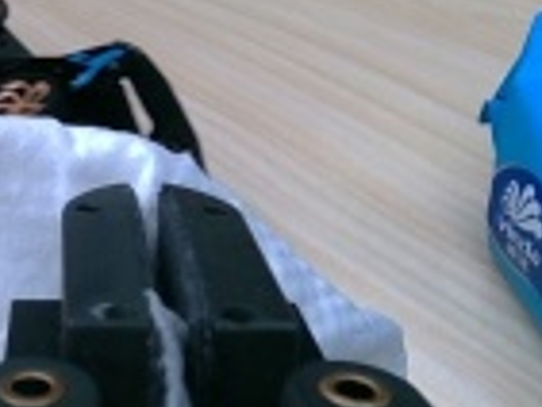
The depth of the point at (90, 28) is 13.8in.
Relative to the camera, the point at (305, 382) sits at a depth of 2.9in.
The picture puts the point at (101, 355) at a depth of 2.9in.
